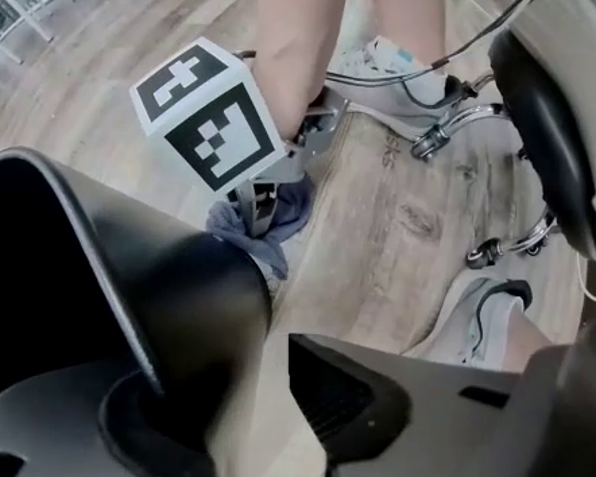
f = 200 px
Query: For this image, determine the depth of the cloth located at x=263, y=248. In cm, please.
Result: The depth is 26.2 centimetres.
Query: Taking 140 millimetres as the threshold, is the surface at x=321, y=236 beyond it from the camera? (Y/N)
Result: Y
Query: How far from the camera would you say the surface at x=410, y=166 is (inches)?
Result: It's 12.9 inches away.
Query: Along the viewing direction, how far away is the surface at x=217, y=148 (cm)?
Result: I'd say 10.6 centimetres.
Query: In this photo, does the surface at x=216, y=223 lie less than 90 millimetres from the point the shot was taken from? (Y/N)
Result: N
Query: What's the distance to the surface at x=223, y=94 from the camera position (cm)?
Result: Roughly 8.5 centimetres.
